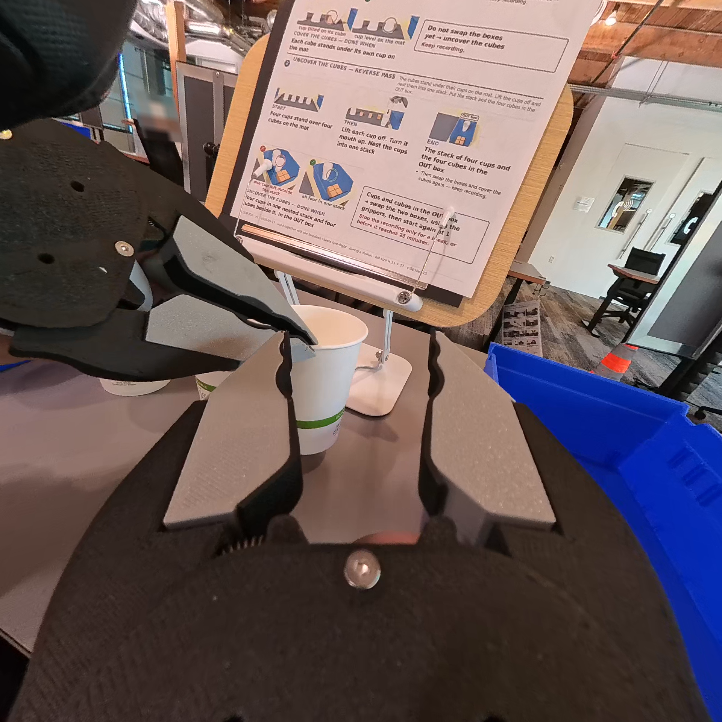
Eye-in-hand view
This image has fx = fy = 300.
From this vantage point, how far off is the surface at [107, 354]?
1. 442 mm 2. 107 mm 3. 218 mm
2
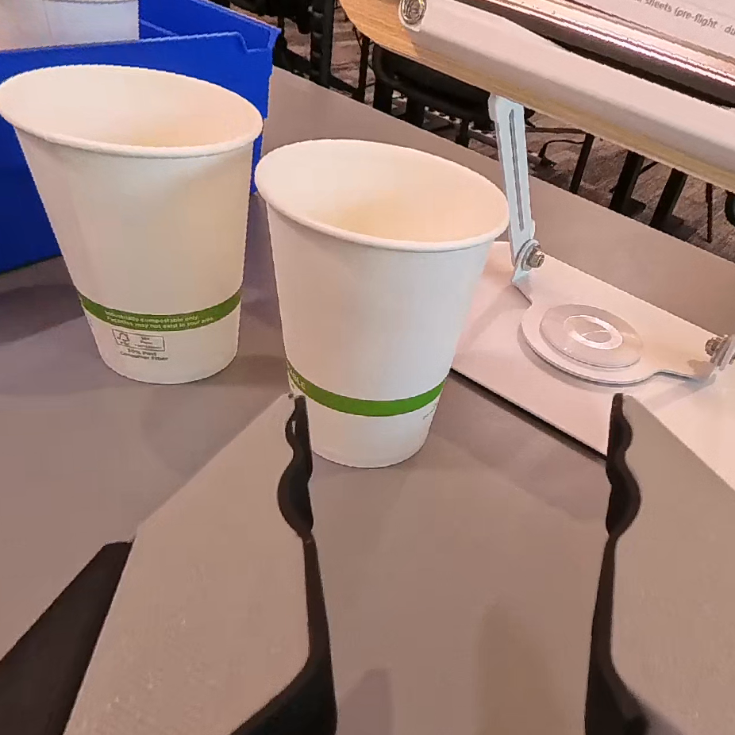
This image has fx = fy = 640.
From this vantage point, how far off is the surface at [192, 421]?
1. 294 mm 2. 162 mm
1
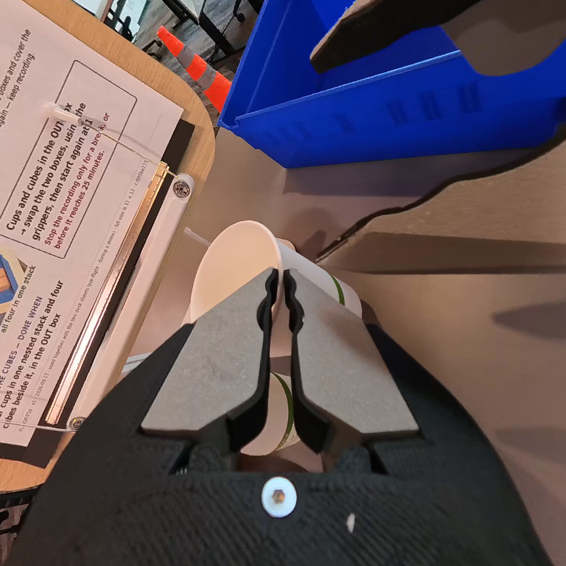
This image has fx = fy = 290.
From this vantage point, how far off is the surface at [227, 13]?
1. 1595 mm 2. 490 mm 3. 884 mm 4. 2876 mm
4
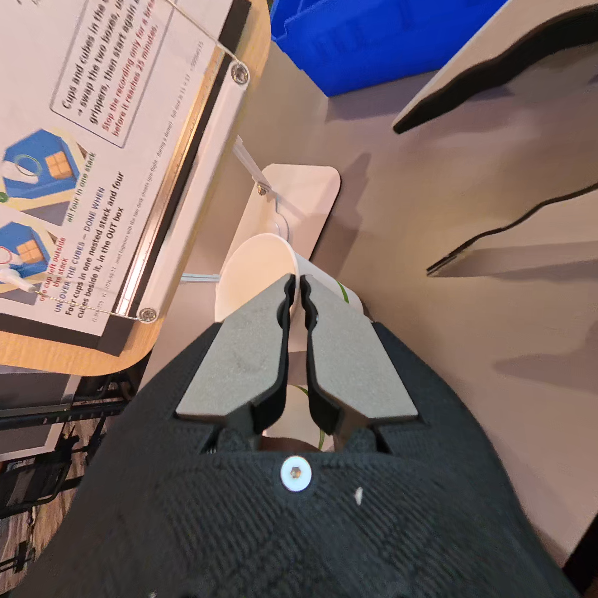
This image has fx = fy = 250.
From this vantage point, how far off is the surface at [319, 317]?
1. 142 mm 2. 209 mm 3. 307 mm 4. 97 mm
4
